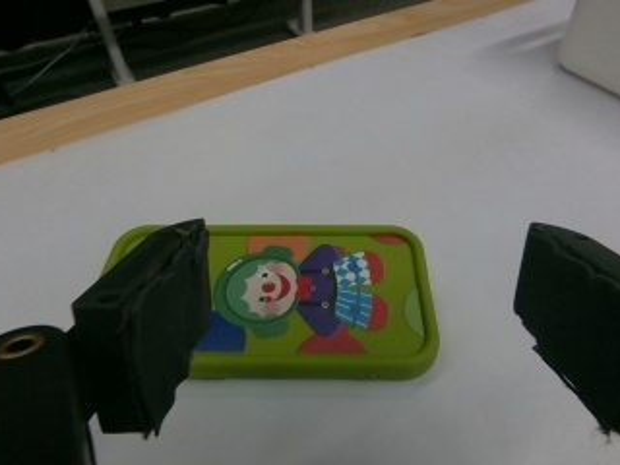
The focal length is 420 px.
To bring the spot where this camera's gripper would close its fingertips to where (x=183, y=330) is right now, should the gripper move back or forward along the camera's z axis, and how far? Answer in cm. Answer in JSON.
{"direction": "back", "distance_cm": 2.8}

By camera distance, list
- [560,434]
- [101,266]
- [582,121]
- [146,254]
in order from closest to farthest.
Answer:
[146,254] → [560,434] → [101,266] → [582,121]

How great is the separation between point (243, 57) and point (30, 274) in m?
0.28

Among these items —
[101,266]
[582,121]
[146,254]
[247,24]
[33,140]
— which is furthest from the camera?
[247,24]

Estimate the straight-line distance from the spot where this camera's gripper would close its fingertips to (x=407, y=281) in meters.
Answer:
0.09

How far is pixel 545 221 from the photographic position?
22.6 cm

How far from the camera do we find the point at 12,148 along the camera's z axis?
0.997 ft

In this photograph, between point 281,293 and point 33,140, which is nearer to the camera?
point 281,293

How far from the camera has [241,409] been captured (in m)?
0.17

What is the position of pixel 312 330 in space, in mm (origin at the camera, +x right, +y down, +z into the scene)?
(1, 41, 176)

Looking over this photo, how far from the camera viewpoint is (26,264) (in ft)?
0.71

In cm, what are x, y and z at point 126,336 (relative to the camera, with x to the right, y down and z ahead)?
(-2.9, 1.6, 6.7)

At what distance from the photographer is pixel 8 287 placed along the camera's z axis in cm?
20.8

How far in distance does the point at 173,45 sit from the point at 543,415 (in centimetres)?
194.6

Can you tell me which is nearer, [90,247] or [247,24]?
[90,247]

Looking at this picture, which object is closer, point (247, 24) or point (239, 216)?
point (239, 216)

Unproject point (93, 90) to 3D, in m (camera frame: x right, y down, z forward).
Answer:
(-0.785, -0.519, 1.556)

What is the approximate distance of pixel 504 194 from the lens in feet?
0.79

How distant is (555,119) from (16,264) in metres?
0.34

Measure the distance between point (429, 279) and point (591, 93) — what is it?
0.23 m

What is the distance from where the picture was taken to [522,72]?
0.33m

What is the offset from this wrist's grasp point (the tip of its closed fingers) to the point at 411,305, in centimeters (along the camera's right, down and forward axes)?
(3.1, 2.4, 7.0)

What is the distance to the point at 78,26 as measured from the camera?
5.808 ft

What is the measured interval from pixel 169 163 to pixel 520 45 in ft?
1.04

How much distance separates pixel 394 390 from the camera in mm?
168

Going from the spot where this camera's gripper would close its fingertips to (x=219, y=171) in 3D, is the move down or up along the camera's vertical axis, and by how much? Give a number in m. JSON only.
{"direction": "up", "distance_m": 0.045}

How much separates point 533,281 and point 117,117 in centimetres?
32.2
